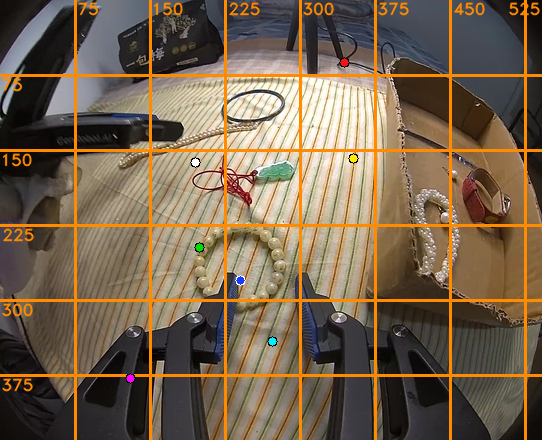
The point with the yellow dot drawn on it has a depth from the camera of 16 cm.
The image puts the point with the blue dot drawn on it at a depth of 13 cm.
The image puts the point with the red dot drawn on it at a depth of 26 cm.
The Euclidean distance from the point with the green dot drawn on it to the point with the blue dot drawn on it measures 4 cm.
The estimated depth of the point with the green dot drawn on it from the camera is 14 cm.
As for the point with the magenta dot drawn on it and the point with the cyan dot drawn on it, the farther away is the point with the cyan dot drawn on it.
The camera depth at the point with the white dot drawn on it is 18 cm.
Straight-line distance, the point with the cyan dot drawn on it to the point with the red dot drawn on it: 41 cm.
